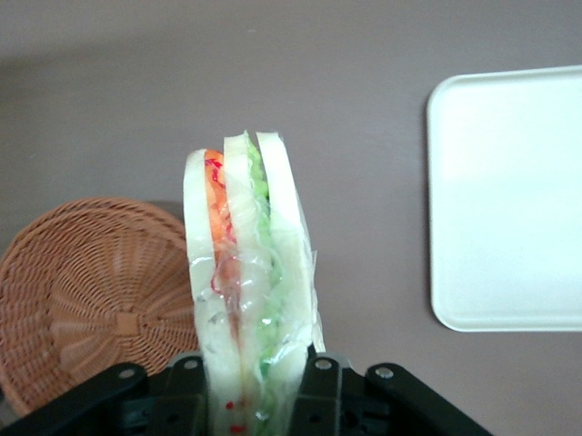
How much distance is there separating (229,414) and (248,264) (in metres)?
0.05

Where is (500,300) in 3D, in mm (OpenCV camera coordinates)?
(220, 82, 372)

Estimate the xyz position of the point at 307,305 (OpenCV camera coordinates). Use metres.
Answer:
(0.005, 0.030, 0.126)

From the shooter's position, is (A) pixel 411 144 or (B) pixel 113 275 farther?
(B) pixel 113 275

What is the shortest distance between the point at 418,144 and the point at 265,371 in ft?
1.06

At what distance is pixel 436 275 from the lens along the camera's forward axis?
376mm

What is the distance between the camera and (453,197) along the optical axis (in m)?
0.37

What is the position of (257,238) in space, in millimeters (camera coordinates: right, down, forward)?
(-13, 6, 129)

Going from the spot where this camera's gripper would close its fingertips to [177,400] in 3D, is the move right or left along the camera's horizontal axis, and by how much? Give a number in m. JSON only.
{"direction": "left", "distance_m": 0.018}

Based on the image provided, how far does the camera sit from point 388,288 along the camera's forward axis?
1.270 ft

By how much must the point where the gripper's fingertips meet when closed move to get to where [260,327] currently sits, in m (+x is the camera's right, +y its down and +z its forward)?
(0.001, -0.017, -0.045)

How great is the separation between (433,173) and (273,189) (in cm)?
27.9

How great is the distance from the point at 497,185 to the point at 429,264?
0.11 m

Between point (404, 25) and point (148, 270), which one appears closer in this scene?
point (404, 25)

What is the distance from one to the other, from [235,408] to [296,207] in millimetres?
72

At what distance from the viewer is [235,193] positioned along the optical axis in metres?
0.14

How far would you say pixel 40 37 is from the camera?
409 millimetres

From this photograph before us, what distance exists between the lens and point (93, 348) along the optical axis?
416 millimetres

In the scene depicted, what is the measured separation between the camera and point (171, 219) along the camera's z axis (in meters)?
0.35

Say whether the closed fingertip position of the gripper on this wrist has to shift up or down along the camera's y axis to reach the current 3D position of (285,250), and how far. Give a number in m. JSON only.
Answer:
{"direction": "up", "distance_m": 0.042}

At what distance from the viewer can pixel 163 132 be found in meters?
0.40

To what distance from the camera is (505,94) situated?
0.36 m

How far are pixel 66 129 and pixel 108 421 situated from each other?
41.7 centimetres

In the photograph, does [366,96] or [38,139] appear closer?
[366,96]

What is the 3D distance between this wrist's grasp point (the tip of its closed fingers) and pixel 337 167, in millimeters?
254
